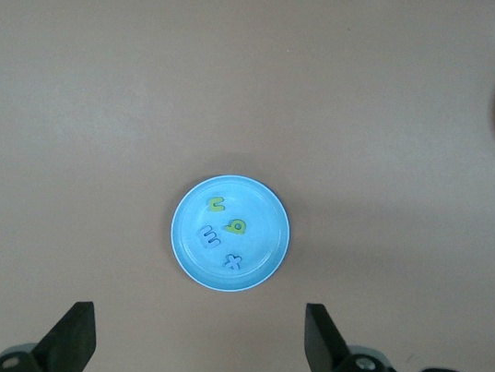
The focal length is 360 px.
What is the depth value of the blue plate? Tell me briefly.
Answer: About 62.4 centimetres from the camera.
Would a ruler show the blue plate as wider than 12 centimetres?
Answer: Yes.
